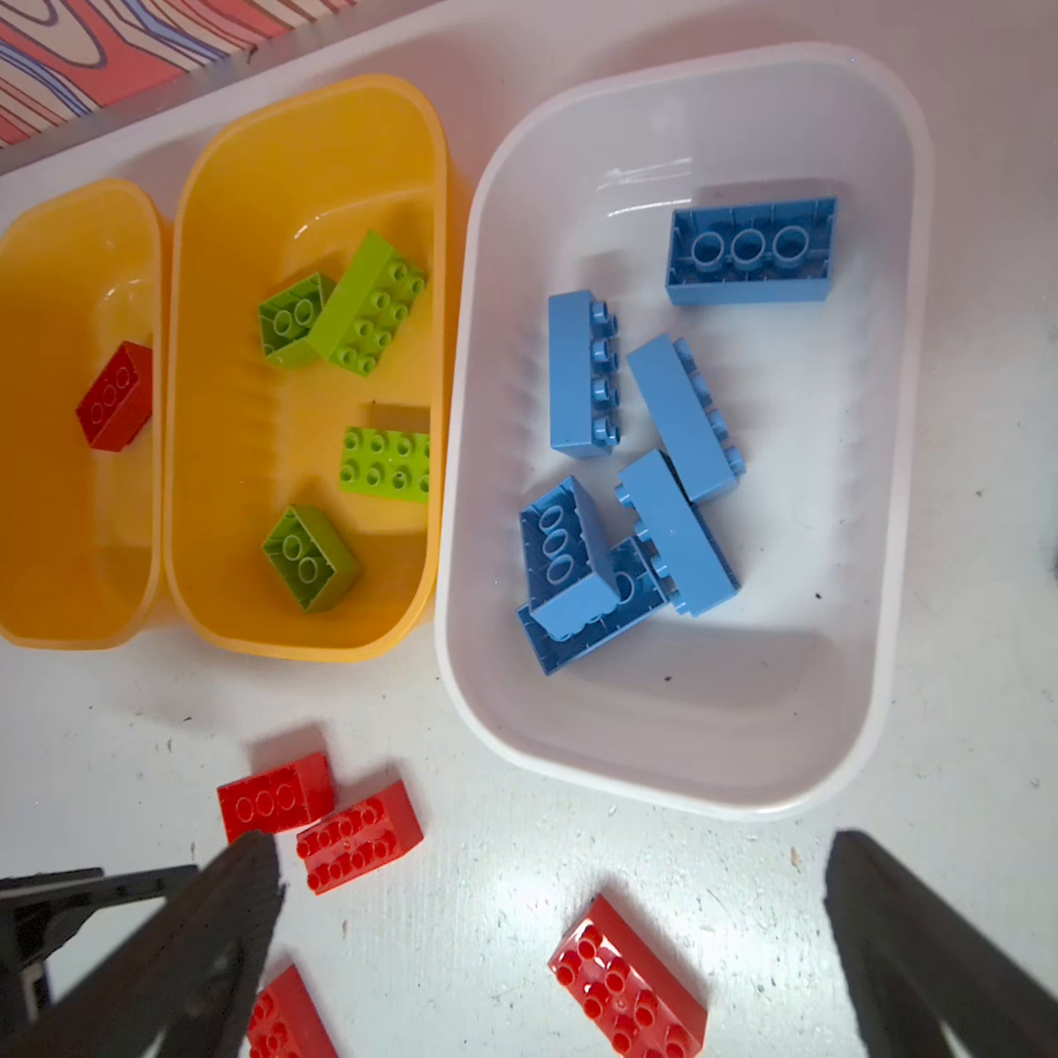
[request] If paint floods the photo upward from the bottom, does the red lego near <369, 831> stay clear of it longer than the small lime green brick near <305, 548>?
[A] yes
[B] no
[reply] B
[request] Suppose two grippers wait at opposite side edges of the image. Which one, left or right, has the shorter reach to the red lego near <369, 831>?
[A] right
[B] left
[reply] B
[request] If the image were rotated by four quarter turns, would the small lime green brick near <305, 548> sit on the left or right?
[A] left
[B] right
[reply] A
